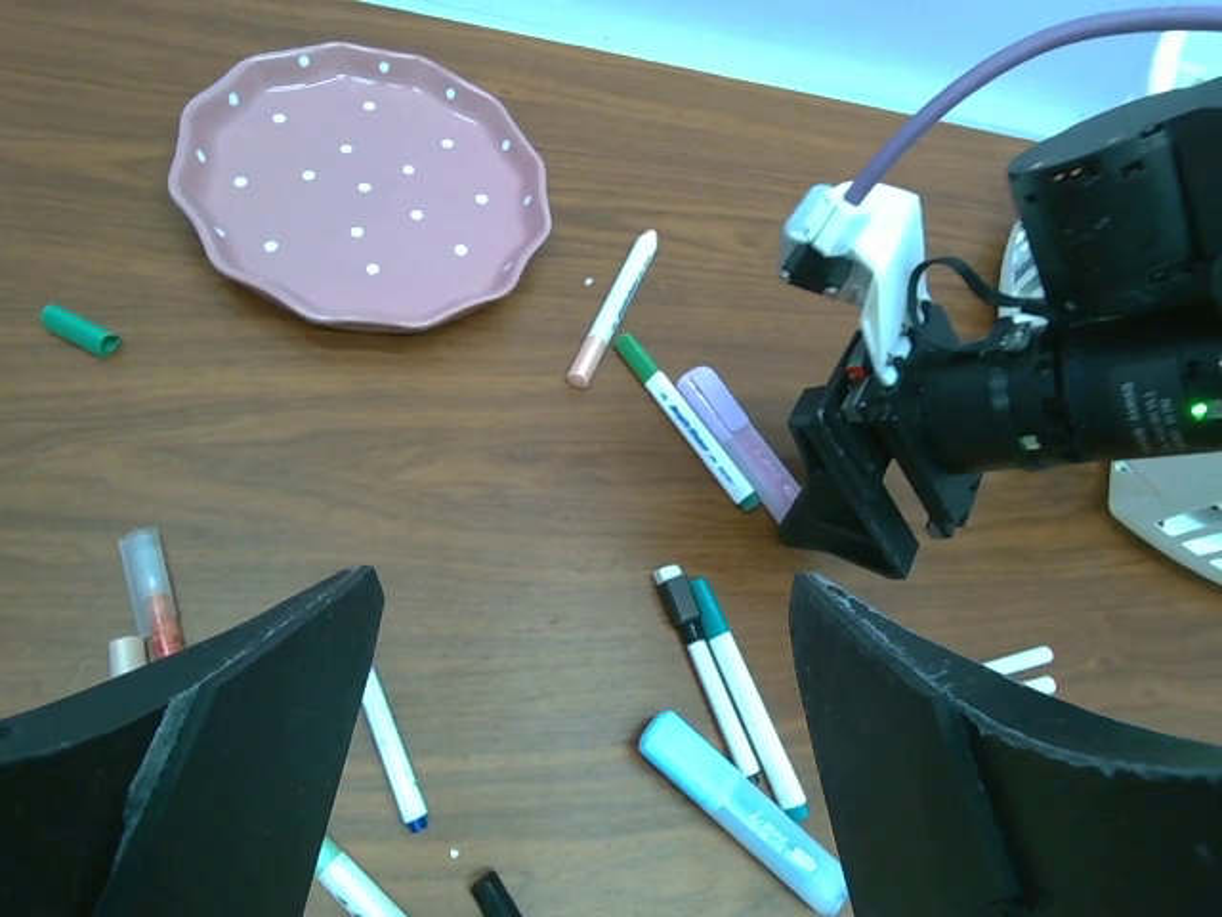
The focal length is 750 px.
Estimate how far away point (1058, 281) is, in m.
0.252
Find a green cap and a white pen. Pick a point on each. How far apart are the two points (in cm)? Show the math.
Green cap: at (631, 348), depth ≈ 42.6 cm
White pen: at (642, 249), depth ≈ 45.7 cm
Difference in the image plane ≈ 6.6 cm
Depth difference = 45.7 − 42.6 = 3.1 cm
Total distance = √(difference in the image plane² + depth difference²) = √(6.6² + 3.1²) = 7.3 cm
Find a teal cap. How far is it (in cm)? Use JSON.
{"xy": [83, 333], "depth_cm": 33.8}
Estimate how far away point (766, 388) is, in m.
0.454
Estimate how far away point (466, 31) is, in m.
0.502
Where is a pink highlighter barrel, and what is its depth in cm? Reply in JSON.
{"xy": [701, 386], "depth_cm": 42.1}
